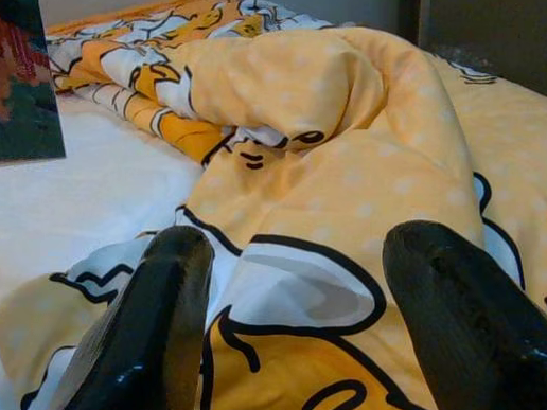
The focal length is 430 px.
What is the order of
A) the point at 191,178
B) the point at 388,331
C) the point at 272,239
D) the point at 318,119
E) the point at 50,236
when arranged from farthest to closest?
1. the point at 191,178
2. the point at 50,236
3. the point at 318,119
4. the point at 272,239
5. the point at 388,331

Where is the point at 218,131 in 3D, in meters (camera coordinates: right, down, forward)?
(-0.058, -0.077, 0.456)

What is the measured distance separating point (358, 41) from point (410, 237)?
0.277 metres

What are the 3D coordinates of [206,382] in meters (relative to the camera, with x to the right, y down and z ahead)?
(-0.037, 0.097, 0.229)

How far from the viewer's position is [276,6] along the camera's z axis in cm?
94.4

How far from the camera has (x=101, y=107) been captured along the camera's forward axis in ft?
2.172

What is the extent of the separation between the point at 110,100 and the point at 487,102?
1.631 feet

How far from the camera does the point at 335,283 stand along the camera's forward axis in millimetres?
229

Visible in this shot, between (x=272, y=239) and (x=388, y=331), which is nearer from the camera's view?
(x=388, y=331)

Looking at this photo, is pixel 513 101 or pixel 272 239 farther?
pixel 513 101

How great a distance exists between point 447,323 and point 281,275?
164 mm

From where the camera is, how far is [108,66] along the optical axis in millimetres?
603

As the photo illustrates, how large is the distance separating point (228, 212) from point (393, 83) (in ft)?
0.513

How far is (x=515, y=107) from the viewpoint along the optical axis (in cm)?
44.7

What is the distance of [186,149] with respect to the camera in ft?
1.535

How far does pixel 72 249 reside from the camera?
37.3 cm

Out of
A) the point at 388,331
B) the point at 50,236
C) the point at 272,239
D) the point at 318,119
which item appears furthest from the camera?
the point at 50,236

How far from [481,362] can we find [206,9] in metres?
1.074

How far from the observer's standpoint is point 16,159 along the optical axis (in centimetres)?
26.3

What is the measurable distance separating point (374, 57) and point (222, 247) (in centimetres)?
18.2

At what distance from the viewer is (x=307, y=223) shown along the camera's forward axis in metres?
0.257

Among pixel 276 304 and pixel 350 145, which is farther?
pixel 350 145

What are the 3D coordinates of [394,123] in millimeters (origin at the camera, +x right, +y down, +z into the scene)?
(83, -55, 294)
